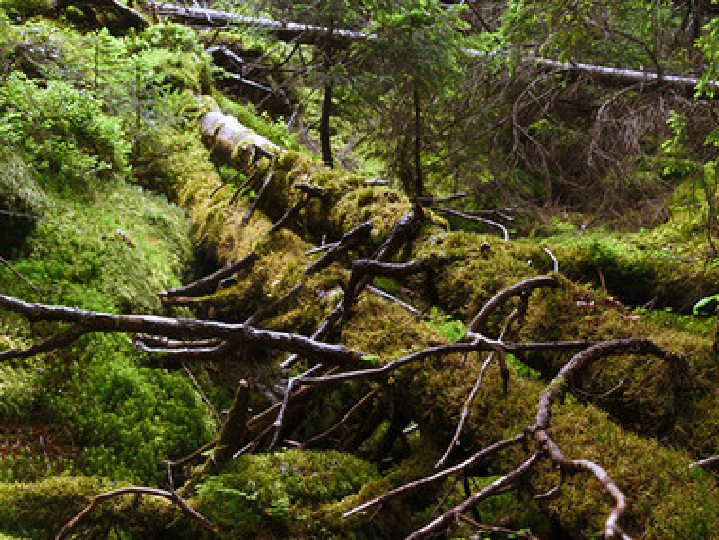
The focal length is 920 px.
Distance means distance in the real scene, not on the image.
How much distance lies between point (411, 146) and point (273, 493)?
495 cm

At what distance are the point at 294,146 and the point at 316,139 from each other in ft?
11.4

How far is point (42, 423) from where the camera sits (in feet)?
16.5

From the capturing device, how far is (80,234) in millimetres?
6224

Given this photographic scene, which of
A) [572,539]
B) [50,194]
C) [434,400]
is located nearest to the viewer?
[572,539]

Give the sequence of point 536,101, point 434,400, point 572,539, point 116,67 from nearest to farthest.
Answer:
point 572,539 < point 434,400 < point 116,67 < point 536,101

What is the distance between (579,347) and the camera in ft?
14.4

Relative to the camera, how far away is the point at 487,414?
4.15m

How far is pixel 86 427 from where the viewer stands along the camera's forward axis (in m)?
5.07

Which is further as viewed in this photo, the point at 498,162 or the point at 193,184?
the point at 498,162

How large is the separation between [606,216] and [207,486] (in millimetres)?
7122

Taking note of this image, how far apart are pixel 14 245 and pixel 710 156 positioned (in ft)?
19.0

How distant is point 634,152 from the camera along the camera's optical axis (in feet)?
33.7

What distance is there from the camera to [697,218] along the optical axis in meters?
8.92

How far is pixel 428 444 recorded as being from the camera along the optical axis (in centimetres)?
467

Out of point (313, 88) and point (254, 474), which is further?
point (313, 88)

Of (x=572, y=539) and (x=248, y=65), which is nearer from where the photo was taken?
(x=572, y=539)

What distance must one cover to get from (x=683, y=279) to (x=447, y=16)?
3.14 meters

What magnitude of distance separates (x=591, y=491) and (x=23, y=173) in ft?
14.1

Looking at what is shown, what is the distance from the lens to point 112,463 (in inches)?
194

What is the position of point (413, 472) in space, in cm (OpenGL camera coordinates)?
(26, -98, -456)

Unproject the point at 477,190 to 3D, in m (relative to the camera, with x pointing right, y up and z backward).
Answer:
(1.35, 0.93, -10.63)

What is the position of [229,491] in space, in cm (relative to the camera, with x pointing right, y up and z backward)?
(-62, -105, -444)
